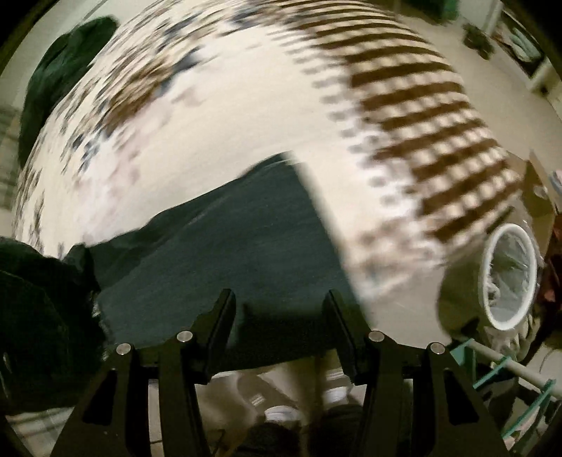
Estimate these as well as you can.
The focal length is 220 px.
how far is it the bed located at <245, 122> to the point at <97, 255>
(a) 226 millimeters
(b) 331 millimeters
b
how far is it the point at <345, 152> to the point at <144, 162>
(a) 98 millimeters
(b) 474 millimeters
(c) 281 millimeters
(d) 166 millimeters
c
how far is it the point at <341, 193> to the point at <401, 77>
(a) 108 millimeters
(b) 383 millimeters
(c) 721 millimeters
(d) 204 millimeters
d
